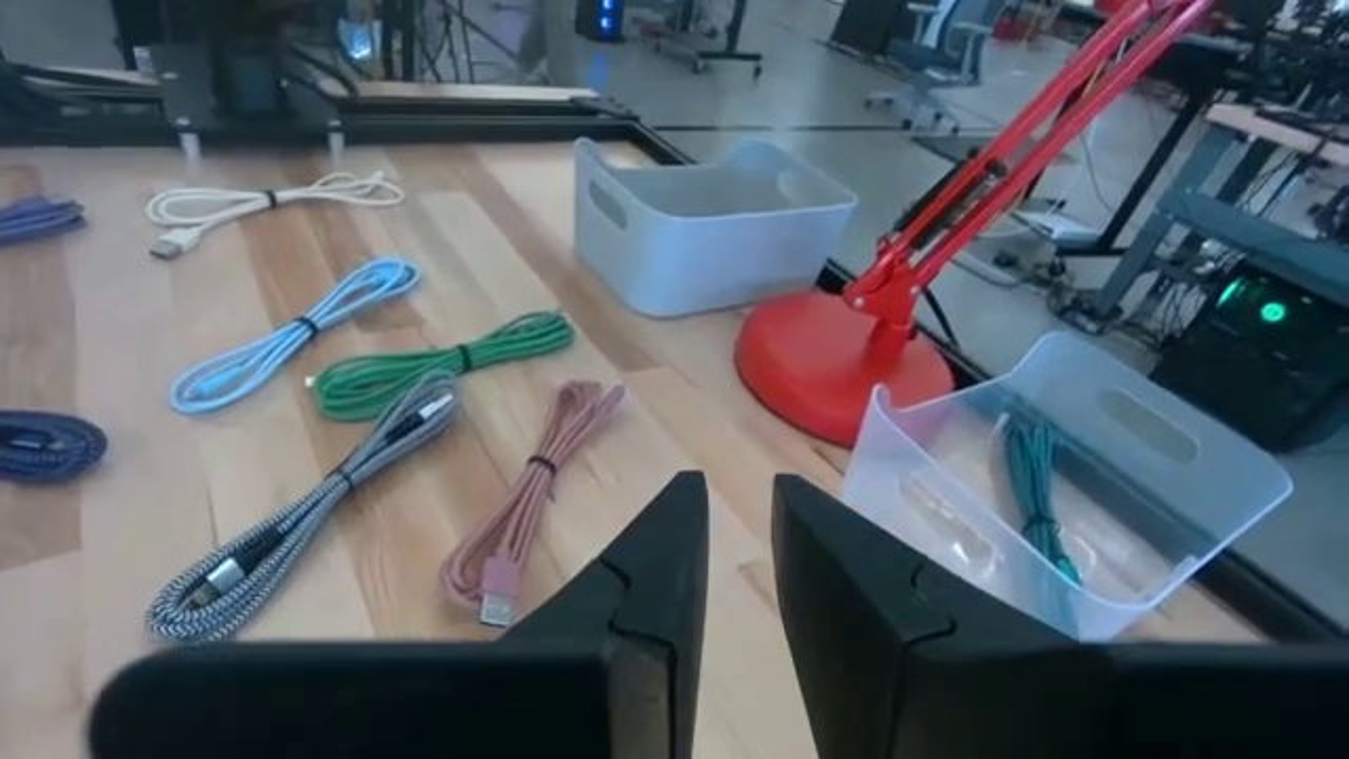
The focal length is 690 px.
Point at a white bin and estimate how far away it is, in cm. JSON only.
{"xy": [709, 235], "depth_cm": 45.1}
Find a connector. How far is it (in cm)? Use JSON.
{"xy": [176, 241], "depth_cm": 43.8}
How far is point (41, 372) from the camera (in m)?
0.338
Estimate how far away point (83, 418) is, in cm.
32.0
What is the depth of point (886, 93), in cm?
529.0
